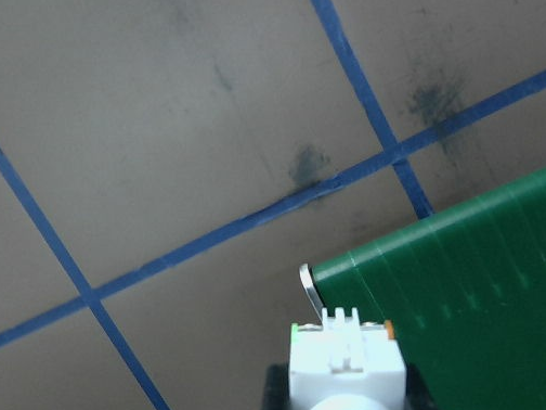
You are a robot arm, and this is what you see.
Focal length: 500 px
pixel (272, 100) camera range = 12.6 inches
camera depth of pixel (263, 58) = 12.3 inches
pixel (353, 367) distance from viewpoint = 5.1 inches
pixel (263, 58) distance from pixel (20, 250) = 8.6 inches
